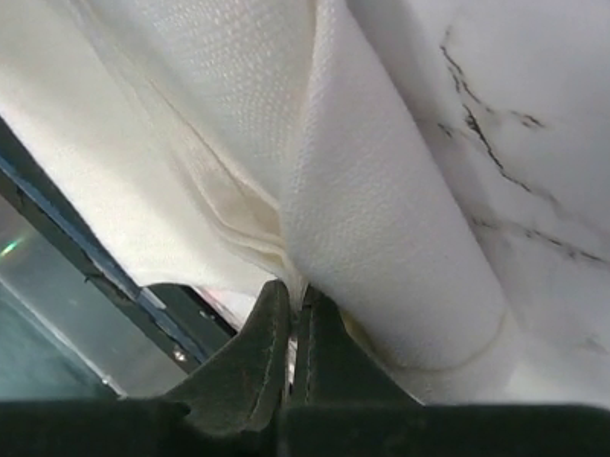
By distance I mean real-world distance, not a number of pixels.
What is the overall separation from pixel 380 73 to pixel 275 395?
0.053m

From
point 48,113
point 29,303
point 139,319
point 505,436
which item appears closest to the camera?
point 505,436

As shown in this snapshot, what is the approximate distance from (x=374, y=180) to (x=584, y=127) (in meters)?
0.033

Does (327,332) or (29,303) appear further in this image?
(29,303)

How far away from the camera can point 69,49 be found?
0.507ft

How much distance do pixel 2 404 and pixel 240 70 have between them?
7.3 centimetres

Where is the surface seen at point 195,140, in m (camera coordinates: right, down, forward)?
(-0.025, -0.020, 0.137)

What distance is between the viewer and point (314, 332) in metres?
0.107

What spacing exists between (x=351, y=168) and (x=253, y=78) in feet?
0.072

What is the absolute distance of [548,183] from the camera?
96 millimetres

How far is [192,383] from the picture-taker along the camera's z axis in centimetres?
8.6

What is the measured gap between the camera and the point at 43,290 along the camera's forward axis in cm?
56.6

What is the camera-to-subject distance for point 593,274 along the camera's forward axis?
10.3cm

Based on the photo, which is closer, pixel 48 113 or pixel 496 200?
pixel 496 200

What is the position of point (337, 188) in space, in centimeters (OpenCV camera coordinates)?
(0.5, -0.7, 9.9)

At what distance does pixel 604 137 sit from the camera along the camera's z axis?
0.083 meters

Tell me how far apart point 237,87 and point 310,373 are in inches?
1.90

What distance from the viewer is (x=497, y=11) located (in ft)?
0.264

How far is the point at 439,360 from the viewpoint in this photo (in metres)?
0.120

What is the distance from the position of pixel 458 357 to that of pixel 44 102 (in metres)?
0.132

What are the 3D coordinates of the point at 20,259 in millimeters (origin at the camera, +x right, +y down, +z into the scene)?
(-247, 27, 527)

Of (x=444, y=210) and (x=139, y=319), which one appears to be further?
(x=139, y=319)

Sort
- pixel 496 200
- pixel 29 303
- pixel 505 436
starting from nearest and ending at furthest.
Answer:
pixel 505 436
pixel 496 200
pixel 29 303
